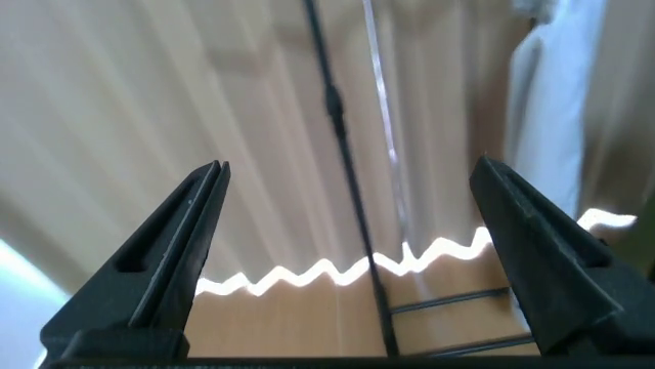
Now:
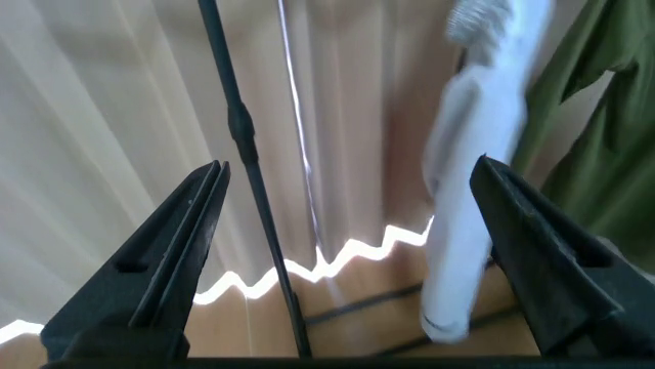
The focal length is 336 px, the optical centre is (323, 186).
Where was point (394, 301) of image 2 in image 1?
[484, 299]
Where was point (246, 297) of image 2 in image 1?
[336, 284]
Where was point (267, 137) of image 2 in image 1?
[358, 132]
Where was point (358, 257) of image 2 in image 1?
[446, 255]
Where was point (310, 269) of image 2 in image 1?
[398, 262]
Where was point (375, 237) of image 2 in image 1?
[464, 237]
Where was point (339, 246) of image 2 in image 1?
[426, 243]
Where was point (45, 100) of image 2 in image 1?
[197, 106]
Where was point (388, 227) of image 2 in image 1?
[479, 228]
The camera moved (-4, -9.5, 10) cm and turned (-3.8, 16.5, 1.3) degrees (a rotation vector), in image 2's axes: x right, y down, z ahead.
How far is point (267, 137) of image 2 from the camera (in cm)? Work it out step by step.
Same point in image 1: (358, 132)
Lens distortion: small
With the camera's turn undone = (358, 132) rotated by (3.8, -16.5, -1.3) degrees = (259, 108)
Disparity in y = 108 - 137 = -29 px
Pixels from centre = 108 - 186 = -78 px
Depth = (focal length * move down - pixels from centre * move ahead) / disparity = (336 * (-9.5) - (-78) * 10) / (-29) = (-3192 - (-780)) / (-29) = -2412 / (-29) = 83.2 cm
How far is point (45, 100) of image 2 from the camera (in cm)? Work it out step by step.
Same point in image 1: (197, 106)
Lens distortion: small
With the camera's turn undone = (197, 106) rotated by (3.8, -16.5, -1.3) degrees = (62, 70)
Disparity in y = 70 - 100 = -30 px
Pixels from centre = 70 - 186 = -116 px
Depth = (focal length * move down - pixels from centre * move ahead) / disparity = (336 * (-9.5) - (-116) * 10) / (-30) = (-3192 - (-1160)) / (-30) = -2032 / (-30) = 67.7 cm
